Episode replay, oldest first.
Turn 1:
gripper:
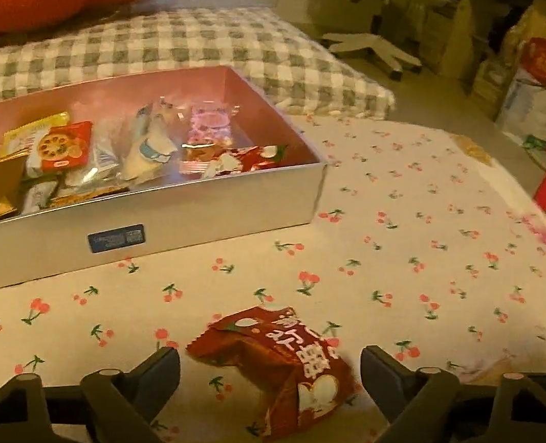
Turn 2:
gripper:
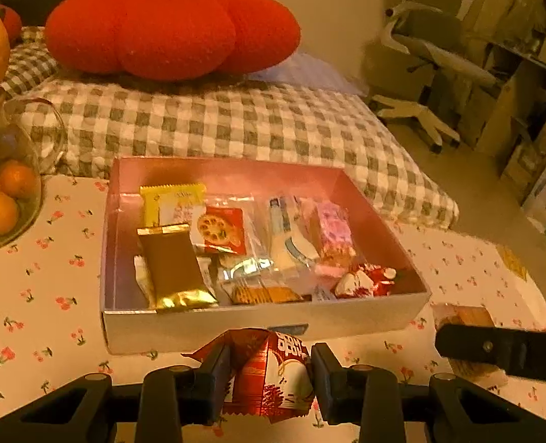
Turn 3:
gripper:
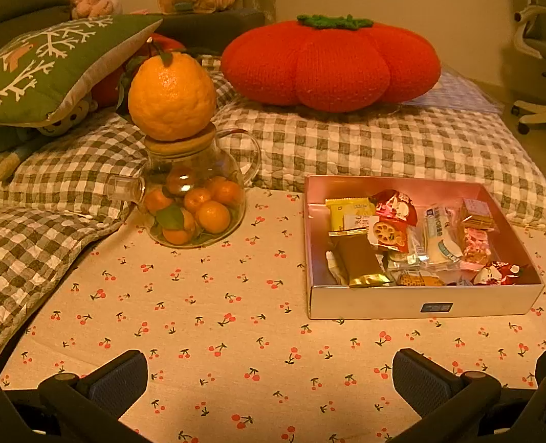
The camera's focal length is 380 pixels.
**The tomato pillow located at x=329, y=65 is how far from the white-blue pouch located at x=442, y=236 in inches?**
around 10.5 in

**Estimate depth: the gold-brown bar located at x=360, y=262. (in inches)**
around 13.7 in

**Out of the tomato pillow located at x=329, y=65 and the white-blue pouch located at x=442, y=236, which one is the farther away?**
the tomato pillow

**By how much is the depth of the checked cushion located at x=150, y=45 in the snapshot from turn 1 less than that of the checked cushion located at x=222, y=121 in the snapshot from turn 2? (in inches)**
2.8 in

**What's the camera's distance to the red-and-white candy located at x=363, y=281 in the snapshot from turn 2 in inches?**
around 11.6 in

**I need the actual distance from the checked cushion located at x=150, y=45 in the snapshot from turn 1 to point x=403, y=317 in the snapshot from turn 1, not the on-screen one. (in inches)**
around 13.4 in

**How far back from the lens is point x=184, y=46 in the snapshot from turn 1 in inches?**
around 14.0 in

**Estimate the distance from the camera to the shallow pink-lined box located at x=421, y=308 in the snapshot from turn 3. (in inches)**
around 13.2 in

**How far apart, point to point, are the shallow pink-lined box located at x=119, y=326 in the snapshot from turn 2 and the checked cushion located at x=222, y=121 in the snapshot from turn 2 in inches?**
around 10.7 in

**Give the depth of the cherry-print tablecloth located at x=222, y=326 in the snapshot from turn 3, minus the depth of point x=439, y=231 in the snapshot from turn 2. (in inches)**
-4.6 in

